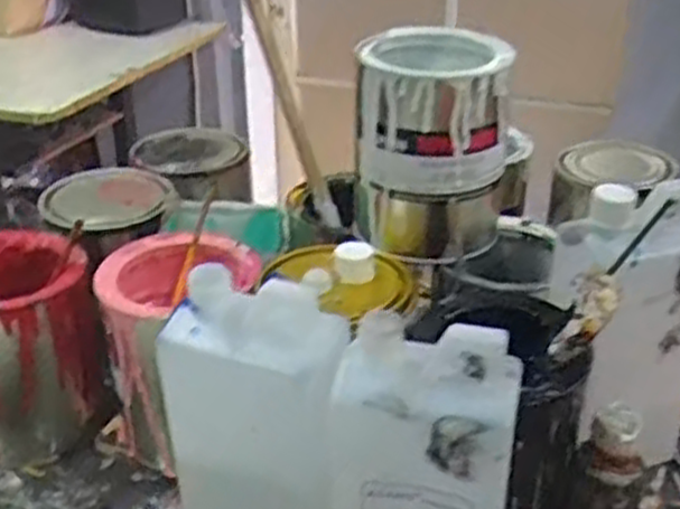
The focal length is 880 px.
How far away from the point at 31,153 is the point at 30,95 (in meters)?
0.117

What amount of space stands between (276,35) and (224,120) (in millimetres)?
253

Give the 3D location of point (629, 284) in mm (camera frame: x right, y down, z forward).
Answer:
(183, 19, 543)

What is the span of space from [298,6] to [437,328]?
184.5 centimetres

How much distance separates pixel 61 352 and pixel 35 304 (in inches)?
1.89

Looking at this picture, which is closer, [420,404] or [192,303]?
[420,404]

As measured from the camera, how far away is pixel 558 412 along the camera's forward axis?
1.713ft

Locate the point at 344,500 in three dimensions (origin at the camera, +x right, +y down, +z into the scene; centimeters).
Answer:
(0.3, 13.5, 47.9)

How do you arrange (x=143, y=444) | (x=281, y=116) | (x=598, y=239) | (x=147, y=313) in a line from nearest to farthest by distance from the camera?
1. (x=598, y=239)
2. (x=147, y=313)
3. (x=143, y=444)
4. (x=281, y=116)

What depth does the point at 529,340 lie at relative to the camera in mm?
563

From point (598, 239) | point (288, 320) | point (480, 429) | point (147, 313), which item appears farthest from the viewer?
point (147, 313)

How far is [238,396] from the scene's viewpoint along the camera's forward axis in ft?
1.575

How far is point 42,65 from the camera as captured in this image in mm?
1816

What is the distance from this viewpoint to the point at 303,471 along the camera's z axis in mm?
480

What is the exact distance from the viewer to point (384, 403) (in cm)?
43.2

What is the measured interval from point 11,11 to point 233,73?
1.710ft

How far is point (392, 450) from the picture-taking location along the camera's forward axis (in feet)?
1.468

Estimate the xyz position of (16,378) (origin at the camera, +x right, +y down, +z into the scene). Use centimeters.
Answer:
(-22.8, 8.8, 63.9)

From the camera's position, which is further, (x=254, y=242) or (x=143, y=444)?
(x=254, y=242)

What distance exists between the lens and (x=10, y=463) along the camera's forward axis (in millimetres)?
670

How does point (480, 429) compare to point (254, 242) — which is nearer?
point (480, 429)

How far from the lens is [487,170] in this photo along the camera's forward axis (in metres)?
0.605

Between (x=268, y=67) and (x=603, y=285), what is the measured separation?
1879 millimetres
